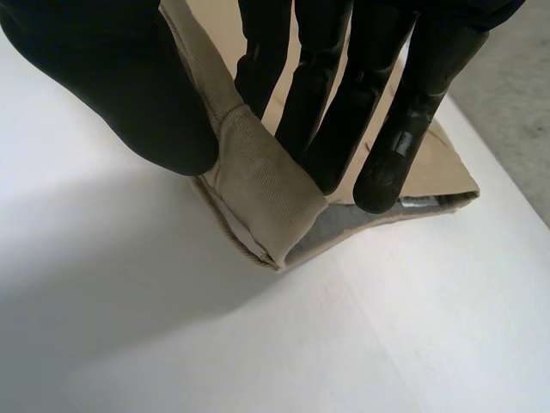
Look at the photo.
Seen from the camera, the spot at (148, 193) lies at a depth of 7 in.
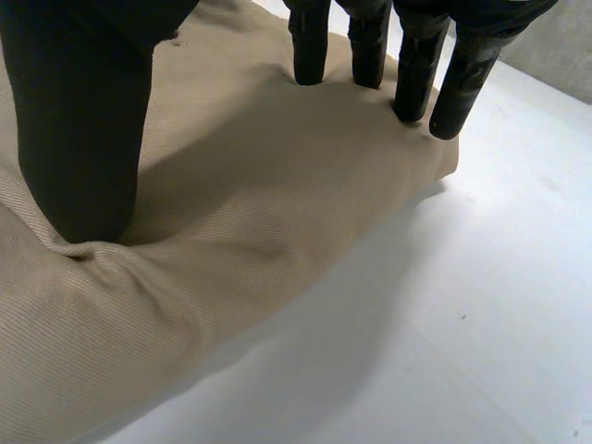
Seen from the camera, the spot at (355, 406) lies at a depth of 4 in.
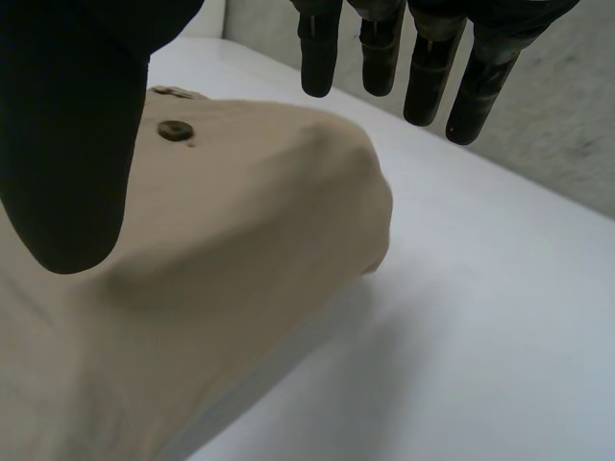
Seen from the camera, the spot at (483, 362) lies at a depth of 9 in.
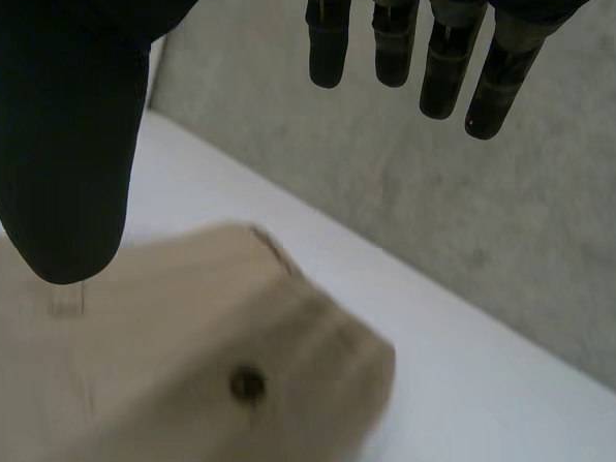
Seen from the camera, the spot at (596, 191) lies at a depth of 21 in.
